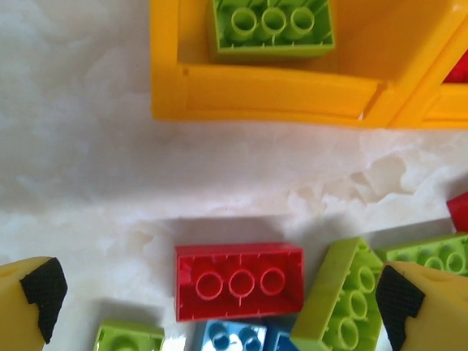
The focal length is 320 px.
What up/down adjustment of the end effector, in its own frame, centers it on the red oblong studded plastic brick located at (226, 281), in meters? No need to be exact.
It's 0.05 meters down.
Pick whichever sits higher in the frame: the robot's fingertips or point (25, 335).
In the frame, the robot's fingertips appear higher than point (25, 335).
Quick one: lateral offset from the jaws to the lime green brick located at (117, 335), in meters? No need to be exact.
Maybe 0.05 meters left.
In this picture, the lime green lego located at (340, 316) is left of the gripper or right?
Pretty sure it's right.
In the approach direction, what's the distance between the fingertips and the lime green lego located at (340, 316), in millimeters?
Around 33 millimeters forward.
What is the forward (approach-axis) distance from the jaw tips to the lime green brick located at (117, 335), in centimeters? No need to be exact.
3 centimeters in the pointing direction.
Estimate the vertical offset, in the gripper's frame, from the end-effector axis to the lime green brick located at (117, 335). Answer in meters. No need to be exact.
It's 0.07 meters down.
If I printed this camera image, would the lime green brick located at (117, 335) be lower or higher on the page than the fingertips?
The lime green brick located at (117, 335) is lower in the camera image.
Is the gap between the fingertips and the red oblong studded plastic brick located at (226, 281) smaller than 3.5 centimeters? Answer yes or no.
No
